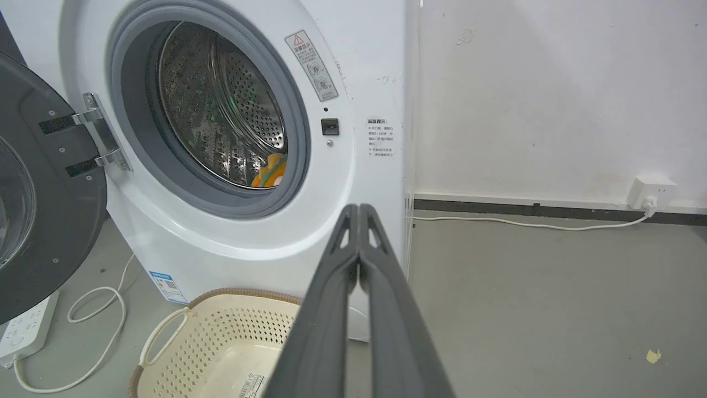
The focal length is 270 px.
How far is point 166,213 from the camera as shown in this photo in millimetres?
528

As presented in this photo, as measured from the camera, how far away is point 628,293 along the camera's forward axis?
0.61 meters

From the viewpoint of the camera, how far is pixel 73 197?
1.407 ft

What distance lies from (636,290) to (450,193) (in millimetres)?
519

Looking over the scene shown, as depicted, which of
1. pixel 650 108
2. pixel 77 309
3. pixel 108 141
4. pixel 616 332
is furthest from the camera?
pixel 77 309

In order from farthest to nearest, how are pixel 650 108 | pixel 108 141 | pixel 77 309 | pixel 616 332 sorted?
pixel 77 309 > pixel 650 108 > pixel 616 332 > pixel 108 141

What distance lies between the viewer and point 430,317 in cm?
62.2

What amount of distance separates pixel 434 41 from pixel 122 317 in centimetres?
110.7

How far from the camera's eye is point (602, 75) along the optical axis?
2.132 feet

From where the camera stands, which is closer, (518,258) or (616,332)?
(616,332)

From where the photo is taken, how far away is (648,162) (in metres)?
0.72

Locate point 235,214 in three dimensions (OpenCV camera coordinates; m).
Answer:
(-0.208, 0.035, 0.479)

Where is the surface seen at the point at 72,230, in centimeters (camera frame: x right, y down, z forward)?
(-47.7, 6.1, 44.0)

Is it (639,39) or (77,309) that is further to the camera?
(77,309)

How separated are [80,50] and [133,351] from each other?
63.6 centimetres

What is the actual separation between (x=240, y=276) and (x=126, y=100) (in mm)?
363

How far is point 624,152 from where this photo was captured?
0.72 m

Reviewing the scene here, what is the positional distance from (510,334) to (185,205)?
0.72 m

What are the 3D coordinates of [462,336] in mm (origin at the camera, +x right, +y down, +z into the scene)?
(239, 308, 577)

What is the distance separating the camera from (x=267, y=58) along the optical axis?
0.32 meters

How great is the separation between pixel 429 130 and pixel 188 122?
642 millimetres

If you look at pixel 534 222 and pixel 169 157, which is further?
pixel 534 222

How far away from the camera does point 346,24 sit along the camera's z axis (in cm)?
26.9
